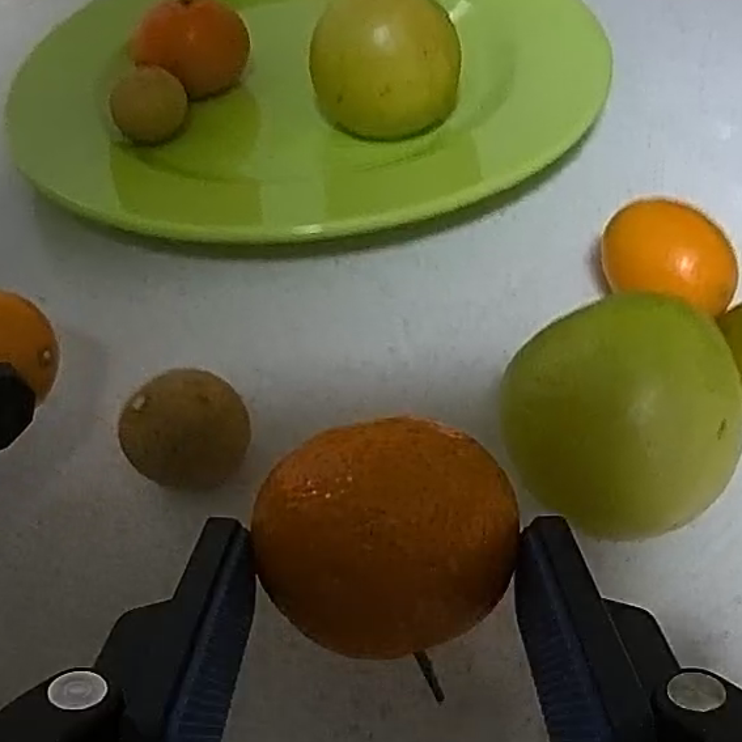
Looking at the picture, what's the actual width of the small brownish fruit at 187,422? Something like 2.9 centimeters.
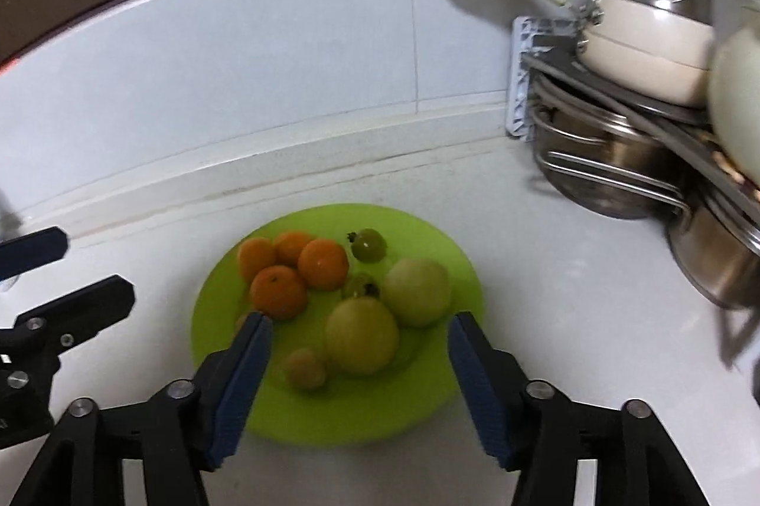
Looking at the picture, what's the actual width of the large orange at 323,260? Something like 3.9 centimeters.
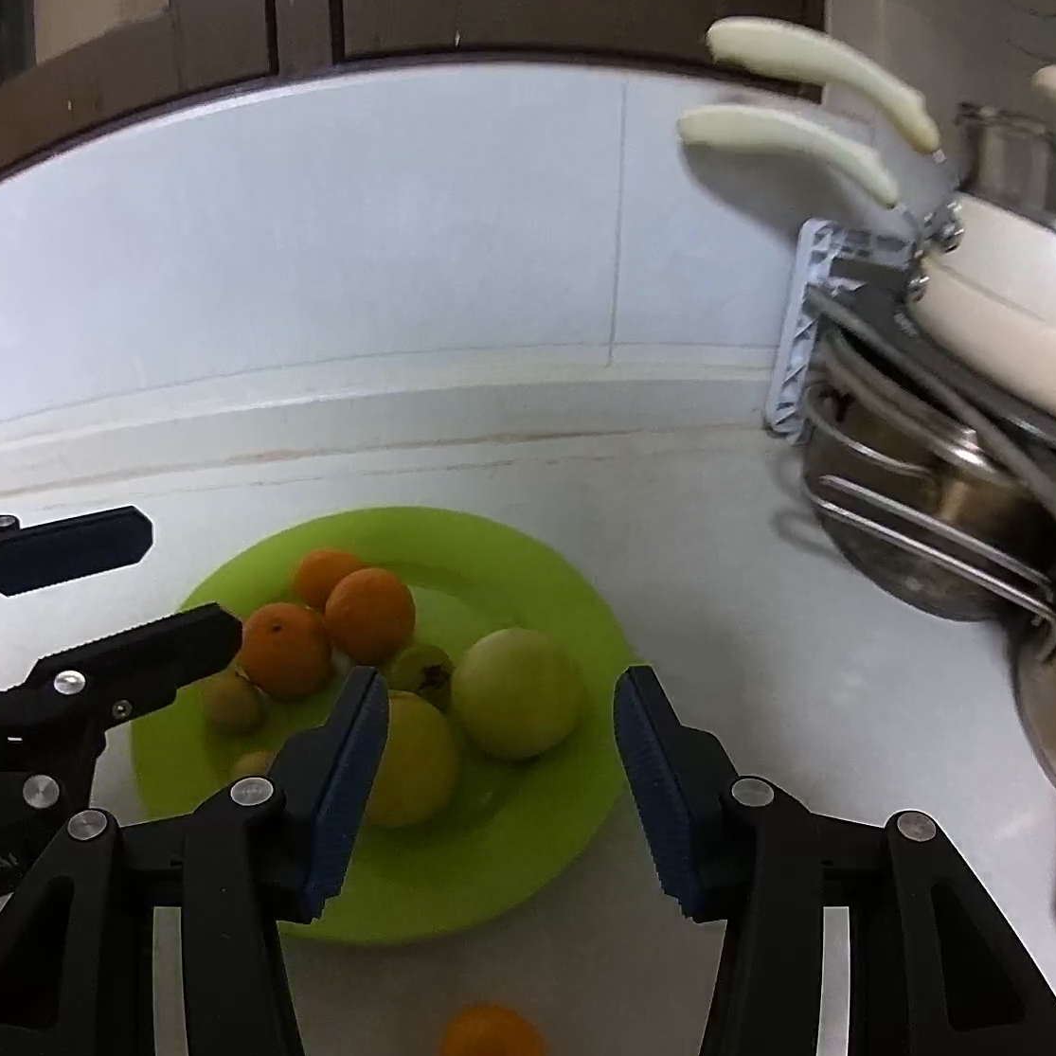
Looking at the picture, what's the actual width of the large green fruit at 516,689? Something like 4.8 centimeters.
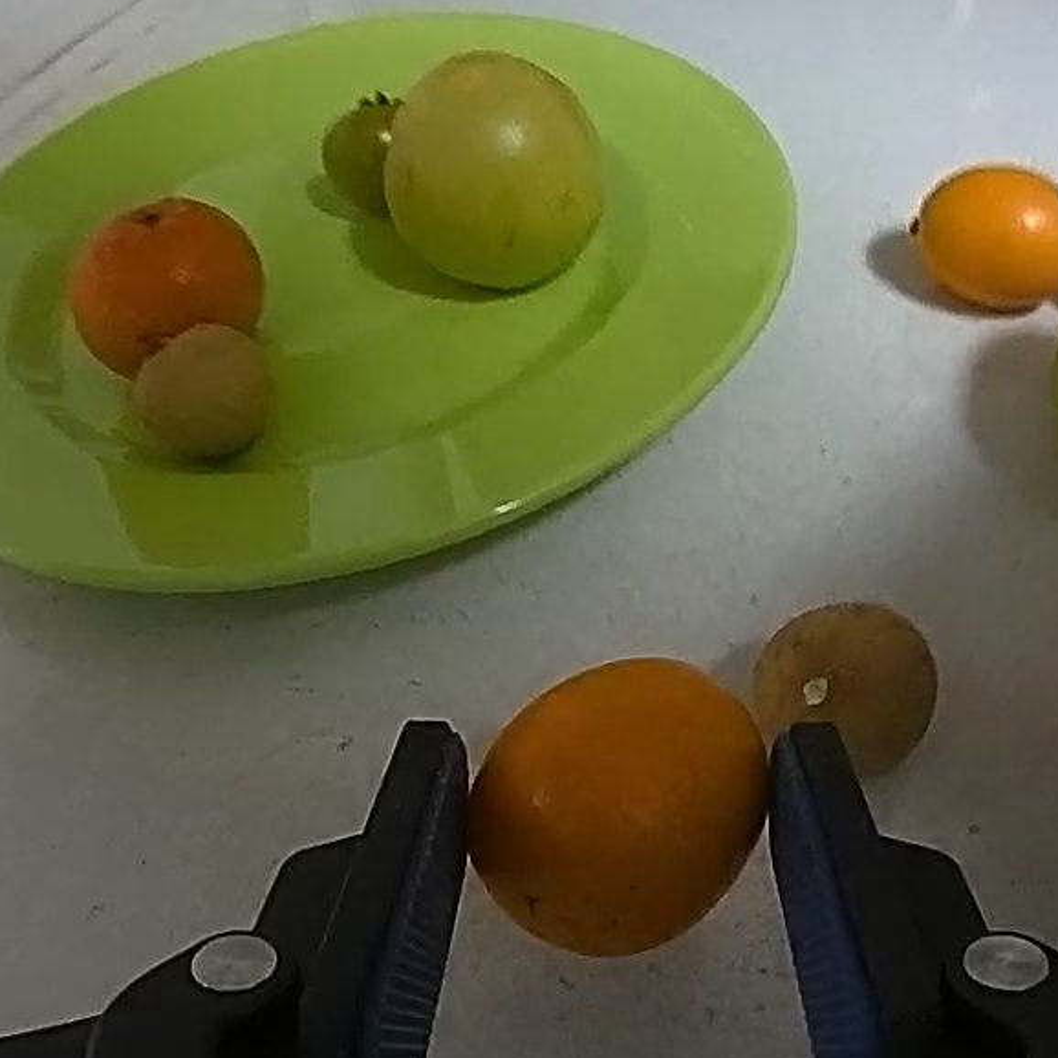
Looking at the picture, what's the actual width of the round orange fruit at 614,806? Something like 3.0 centimeters.
